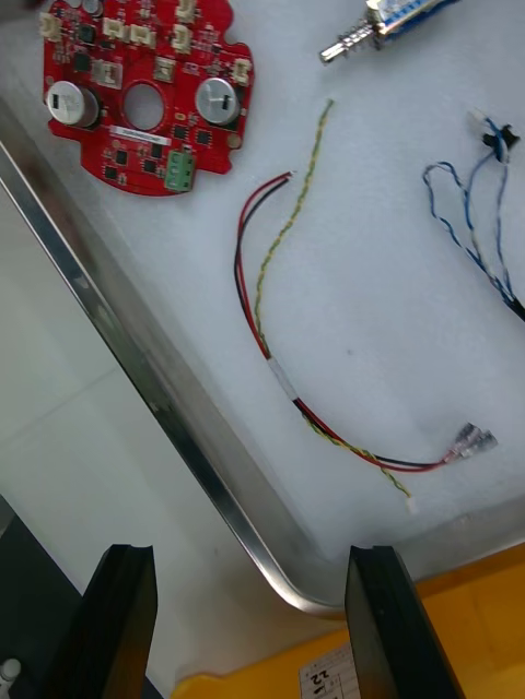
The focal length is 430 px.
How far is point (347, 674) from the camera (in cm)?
22.1
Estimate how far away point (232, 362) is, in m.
0.218
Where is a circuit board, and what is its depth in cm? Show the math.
Pixel: (205, 93)
Opposite edges: (44, 97), (249, 97)
Size in pixels = 249 − 44 = 205 px
Actual size ≈ 8.5 cm
Depth = focal length × actual size ÷ size in pixels = 430 × 8.5 ÷ 205 = 17.8 cm
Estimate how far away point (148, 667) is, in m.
0.282
